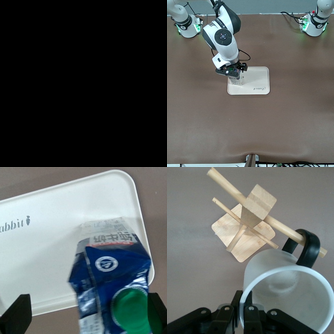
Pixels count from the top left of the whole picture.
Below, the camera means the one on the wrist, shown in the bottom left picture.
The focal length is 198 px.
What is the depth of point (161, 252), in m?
0.36
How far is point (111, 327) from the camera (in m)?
0.16
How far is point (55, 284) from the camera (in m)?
0.36
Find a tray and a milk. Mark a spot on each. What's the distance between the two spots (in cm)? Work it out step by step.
Tray: pixel (45, 249), depth ≈ 35.2 cm
Milk: pixel (108, 289), depth ≈ 15.7 cm
Offset across the image ≈ 10.7 cm
Depth offset = 35.2 - 15.7 = 19.5 cm
Straight-line distance = √(offset across the image² + depth offset²) = √(10.7² + 19.5²) = 22.2 cm
